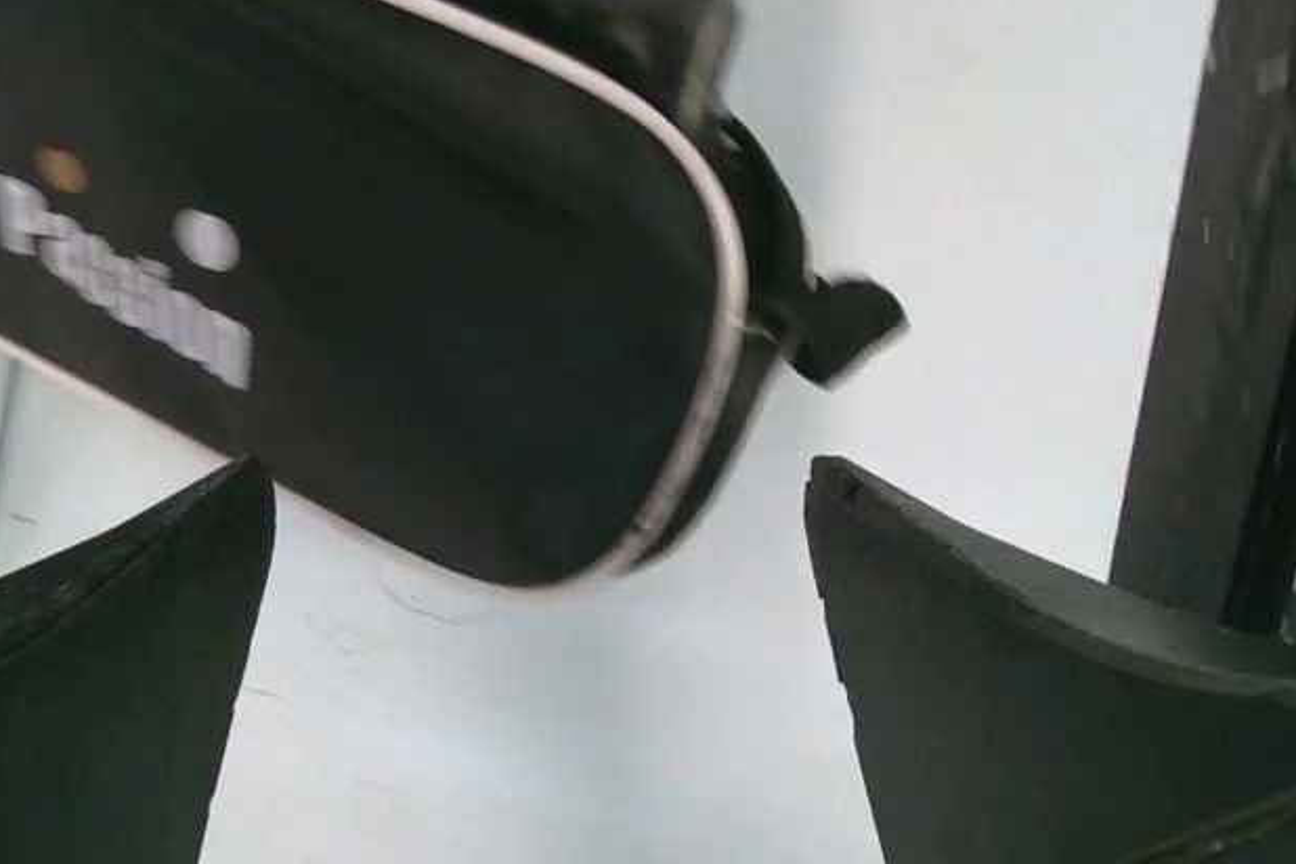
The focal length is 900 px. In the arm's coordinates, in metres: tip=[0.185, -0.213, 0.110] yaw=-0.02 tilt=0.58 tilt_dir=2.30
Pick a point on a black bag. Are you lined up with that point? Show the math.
Black bag: pixel (300, 149)
Where the gripper would land: (564, 441)
Error right in the picture ≈ -0.048 m
Error up in the picture ≈ 0.047 m
Picture right, in the arm's axes = (cos(yaw), sin(yaw)) = (cos(-0.02), sin(-0.02)) = (1.000, -0.020)
Picture up, in the arm's axes = (-sin(yaw), cos(yaw)) = (0.020, 1.000)
Move = error right × picture right + error up × picture up = -0.048 × (1.000, -0.020) + 0.047 × (0.020, 1.000) = (-0.047, 0.048) m
Goal = tip + move = (0.185, -0.213) + (-0.047, 0.048) = (0.138, -0.165) m
Length of the move = √((-0.047)² + 0.048²) = 0.067 m
Lined up (within 0.02 m)? 0.067 ≥ 0.02, so no
